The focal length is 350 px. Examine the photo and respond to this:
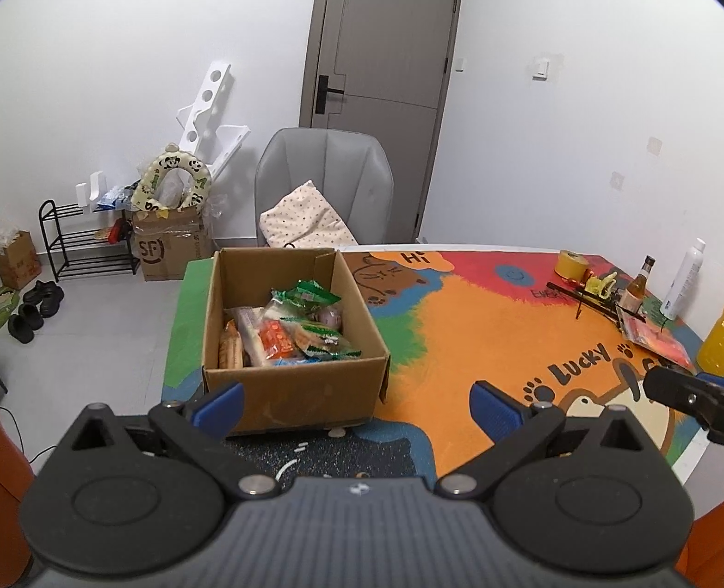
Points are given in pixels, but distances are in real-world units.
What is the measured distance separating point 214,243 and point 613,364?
1961mm

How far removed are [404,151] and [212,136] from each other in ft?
3.831

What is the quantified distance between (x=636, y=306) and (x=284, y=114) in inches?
73.47

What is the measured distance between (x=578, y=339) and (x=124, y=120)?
221.0cm

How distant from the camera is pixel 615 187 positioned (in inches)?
35.66

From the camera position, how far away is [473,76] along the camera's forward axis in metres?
1.590

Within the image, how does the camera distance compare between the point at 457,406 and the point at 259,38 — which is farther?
the point at 259,38

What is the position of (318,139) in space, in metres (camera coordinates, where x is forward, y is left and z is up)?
(1.134, 0.153, 0.547)

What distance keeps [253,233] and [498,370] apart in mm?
1887

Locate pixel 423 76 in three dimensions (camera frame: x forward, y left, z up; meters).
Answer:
(1.795, -0.377, 1.341)

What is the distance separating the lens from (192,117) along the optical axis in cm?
145.3

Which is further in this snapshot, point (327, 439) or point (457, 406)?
point (457, 406)

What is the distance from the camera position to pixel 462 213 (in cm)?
187.0

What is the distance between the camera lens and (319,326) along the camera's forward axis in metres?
0.367

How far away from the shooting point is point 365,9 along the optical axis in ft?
4.843

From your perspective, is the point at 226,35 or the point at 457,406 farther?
the point at 226,35

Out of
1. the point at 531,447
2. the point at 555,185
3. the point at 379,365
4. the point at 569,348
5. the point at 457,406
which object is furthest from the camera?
the point at 555,185

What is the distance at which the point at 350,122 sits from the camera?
1.866 meters

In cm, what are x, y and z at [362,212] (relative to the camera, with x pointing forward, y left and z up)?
(117.7, -0.2, 28.2)

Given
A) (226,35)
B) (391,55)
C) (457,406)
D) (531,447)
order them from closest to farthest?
(531,447), (457,406), (226,35), (391,55)

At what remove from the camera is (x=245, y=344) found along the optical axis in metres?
0.367

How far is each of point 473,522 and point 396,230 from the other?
2375 millimetres

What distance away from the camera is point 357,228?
3.939ft
